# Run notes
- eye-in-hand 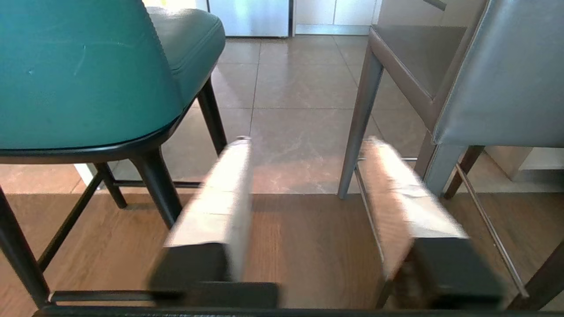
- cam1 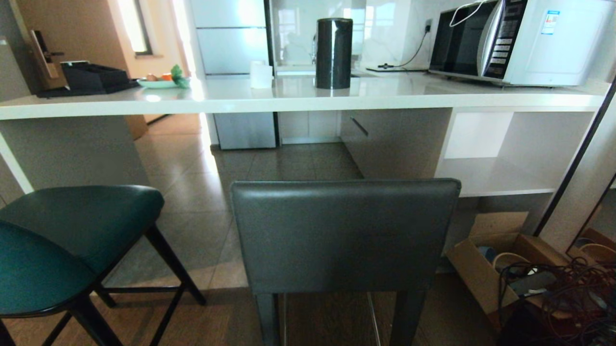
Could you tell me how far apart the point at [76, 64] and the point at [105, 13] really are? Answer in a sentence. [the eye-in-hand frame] I get 2 inches.
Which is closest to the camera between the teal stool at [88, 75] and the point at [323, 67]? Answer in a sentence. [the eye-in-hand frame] The closer one is the teal stool at [88, 75].
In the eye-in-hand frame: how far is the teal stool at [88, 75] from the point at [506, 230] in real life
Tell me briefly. Approximately 45 inches.
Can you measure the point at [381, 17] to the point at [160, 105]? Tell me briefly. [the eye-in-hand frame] Estimated: 89 inches.
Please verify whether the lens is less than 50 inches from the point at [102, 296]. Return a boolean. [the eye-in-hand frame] true
